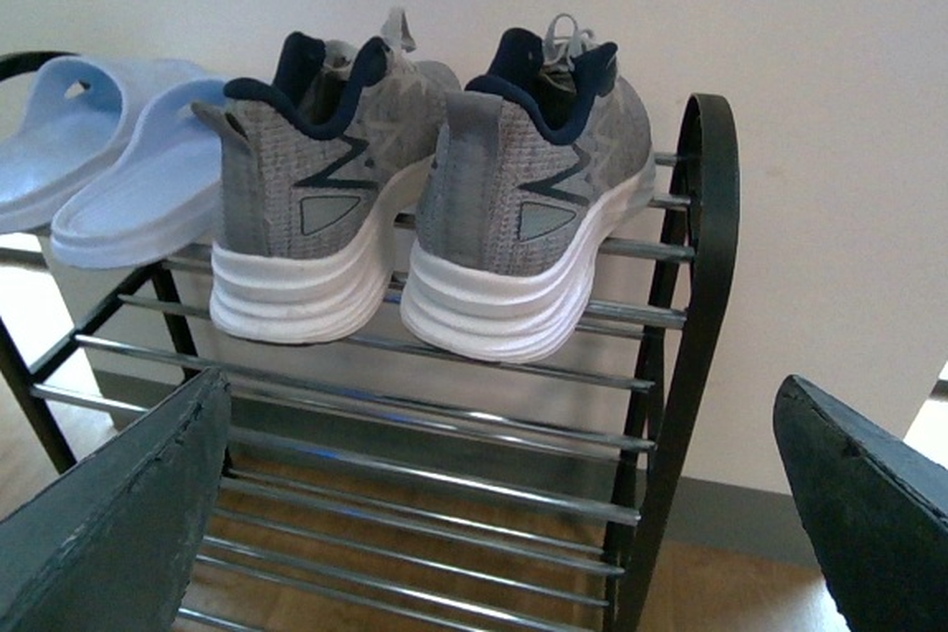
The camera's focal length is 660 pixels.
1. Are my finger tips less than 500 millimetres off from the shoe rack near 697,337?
yes
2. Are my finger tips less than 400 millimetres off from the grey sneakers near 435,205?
yes
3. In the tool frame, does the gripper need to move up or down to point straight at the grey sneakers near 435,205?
down
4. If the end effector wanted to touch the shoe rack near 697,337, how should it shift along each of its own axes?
right 103 millimetres, down 114 millimetres, forward 159 millimetres
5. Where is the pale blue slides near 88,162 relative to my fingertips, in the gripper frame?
left 232 millimetres, down 88 millimetres, forward 297 millimetres
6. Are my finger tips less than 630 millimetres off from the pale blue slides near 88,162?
yes
